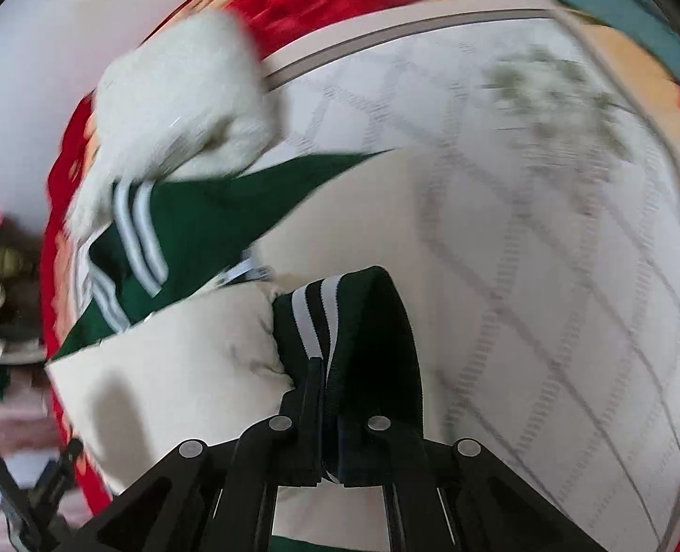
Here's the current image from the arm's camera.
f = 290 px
Query: Depth check: is the point at <416, 63> in front of the point at <485, 141> from the camera's point of view?
Result: No
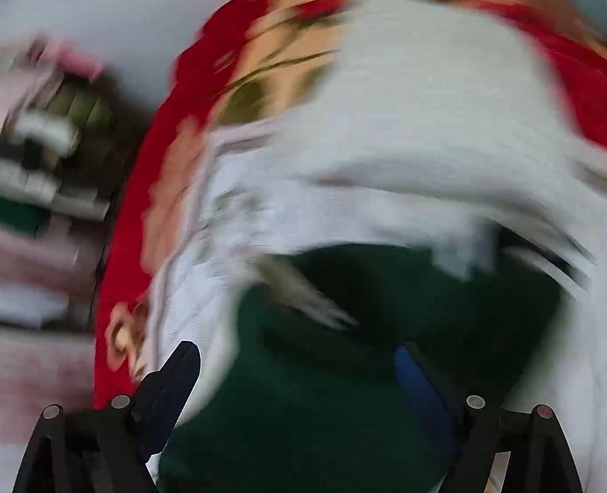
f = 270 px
Query: Depth check: is the point at <127, 379> in front of the point at <158, 428> from the camera's point of view?
Result: No
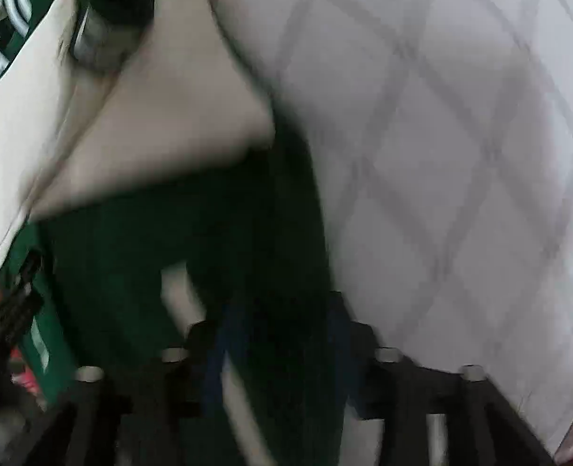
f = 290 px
Query: Depth check: is the point at <124, 382> in front of the point at <372, 111> from the camera's point of view?
Result: Yes
